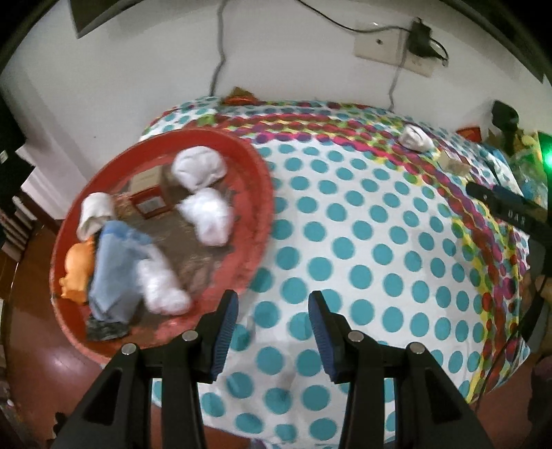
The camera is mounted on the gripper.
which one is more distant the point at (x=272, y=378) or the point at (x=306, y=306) point at (x=306, y=306)
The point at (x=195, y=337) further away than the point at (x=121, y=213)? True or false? false
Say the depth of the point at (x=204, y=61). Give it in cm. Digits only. 29.8
